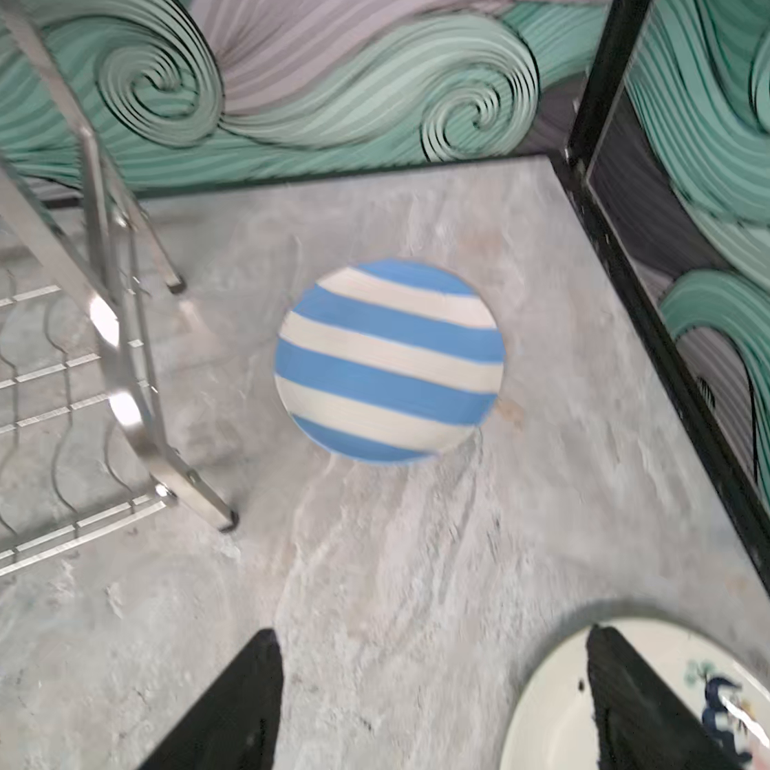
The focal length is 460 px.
Input: After spinning the image a full circle, would the cream plate at 548,731 lie right or left of centre?
Output: Right.
Input: To set a sponge in the same half of the image as the part of the cream plate at 548,731, should the robot put it in the right or left half?
Output: Right.
